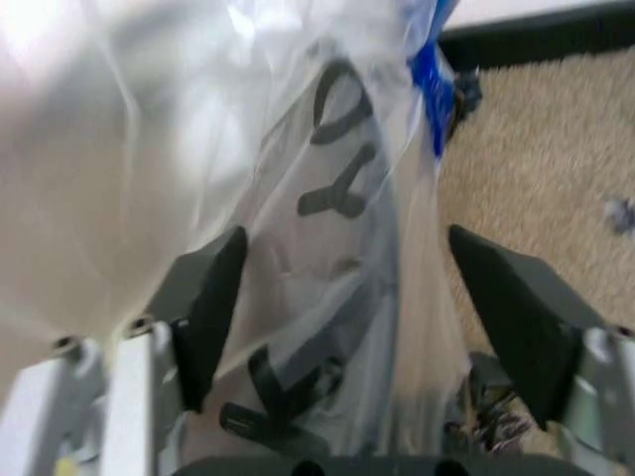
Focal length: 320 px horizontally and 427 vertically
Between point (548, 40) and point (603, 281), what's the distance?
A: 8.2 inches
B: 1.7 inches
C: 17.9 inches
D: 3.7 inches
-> A: 8.2 inches
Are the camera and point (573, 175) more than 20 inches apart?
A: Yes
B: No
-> B: No
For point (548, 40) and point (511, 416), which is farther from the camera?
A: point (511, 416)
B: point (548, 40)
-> B: point (548, 40)
